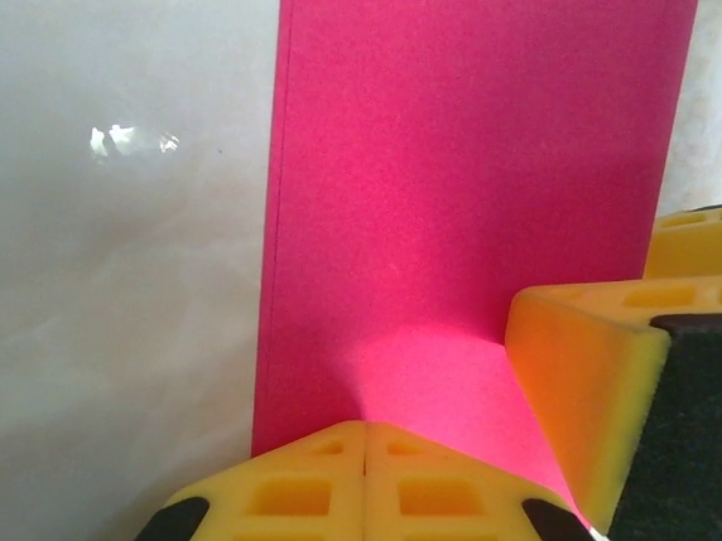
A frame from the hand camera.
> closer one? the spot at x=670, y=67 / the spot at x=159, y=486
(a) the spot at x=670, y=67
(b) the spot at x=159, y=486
(b) the spot at x=159, y=486
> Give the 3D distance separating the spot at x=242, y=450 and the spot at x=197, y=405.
1.2 centimeters
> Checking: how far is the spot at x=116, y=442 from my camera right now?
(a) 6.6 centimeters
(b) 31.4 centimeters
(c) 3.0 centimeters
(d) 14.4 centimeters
(a) 6.6 centimeters
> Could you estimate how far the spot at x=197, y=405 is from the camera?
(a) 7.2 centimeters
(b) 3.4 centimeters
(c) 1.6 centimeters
(a) 7.2 centimeters
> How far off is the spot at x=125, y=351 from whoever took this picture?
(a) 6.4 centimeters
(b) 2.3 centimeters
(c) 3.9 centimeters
(a) 6.4 centimeters
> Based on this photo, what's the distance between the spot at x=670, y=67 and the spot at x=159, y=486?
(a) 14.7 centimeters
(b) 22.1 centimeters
(a) 14.7 centimeters
